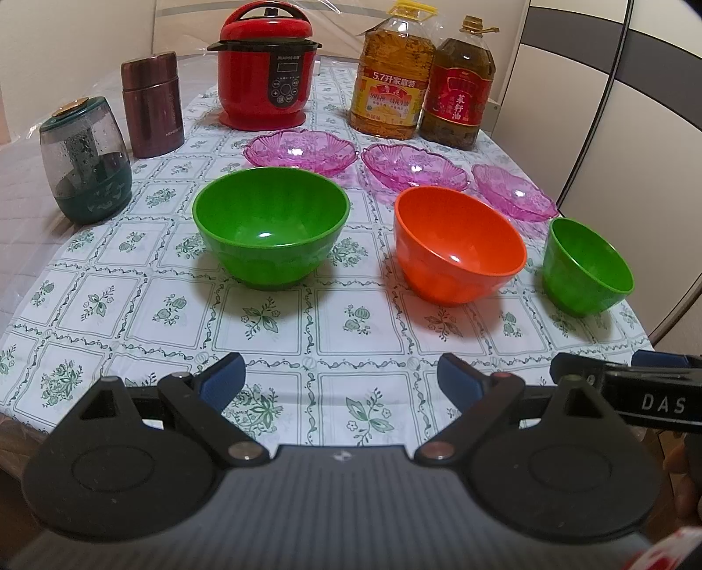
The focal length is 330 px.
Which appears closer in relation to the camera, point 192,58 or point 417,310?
point 417,310

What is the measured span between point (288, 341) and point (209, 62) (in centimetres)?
153.1

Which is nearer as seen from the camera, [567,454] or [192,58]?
[567,454]

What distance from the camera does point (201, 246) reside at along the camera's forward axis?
0.35m

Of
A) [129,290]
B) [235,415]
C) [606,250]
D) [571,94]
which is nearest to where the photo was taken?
[235,415]

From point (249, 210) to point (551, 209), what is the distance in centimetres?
51.8

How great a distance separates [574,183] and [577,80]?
574 mm

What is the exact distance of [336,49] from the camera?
62.56 inches

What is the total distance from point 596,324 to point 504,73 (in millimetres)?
2177

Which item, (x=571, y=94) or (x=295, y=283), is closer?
(x=295, y=283)

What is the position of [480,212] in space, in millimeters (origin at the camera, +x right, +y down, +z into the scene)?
(166, -77, 362)

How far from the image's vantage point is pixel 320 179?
0.34 m

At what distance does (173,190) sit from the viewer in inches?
16.83

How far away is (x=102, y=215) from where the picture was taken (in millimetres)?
351

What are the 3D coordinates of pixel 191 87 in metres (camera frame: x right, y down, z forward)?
(-0.480, -0.606, 0.845)

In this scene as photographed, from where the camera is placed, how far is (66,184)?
0.29 metres

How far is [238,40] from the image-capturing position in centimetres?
50.5

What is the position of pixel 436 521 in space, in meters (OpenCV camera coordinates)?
(0.015, 0.040, 0.040)

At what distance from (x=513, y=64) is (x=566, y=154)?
2.797 feet

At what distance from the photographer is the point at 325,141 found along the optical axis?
548 mm

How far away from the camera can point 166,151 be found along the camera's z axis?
521 mm

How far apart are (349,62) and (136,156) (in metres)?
1.52

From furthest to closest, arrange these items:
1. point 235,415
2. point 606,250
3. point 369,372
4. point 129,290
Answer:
point 606,250, point 129,290, point 369,372, point 235,415
